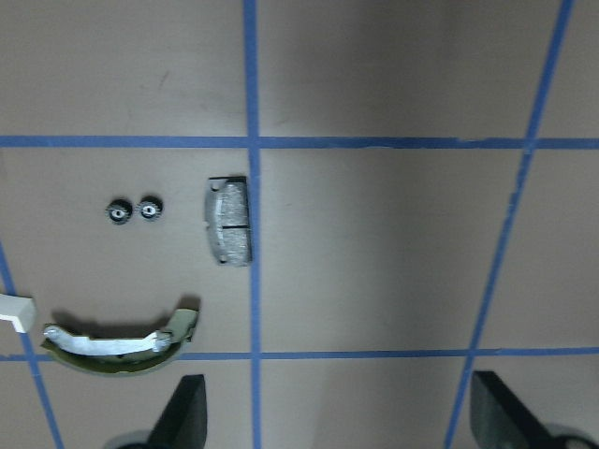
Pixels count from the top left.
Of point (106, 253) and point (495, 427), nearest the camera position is point (495, 427).
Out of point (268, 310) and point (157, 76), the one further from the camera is point (268, 310).
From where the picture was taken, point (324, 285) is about 441 mm away.
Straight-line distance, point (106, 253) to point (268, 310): 168 mm.
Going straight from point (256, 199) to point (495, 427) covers 299 mm.
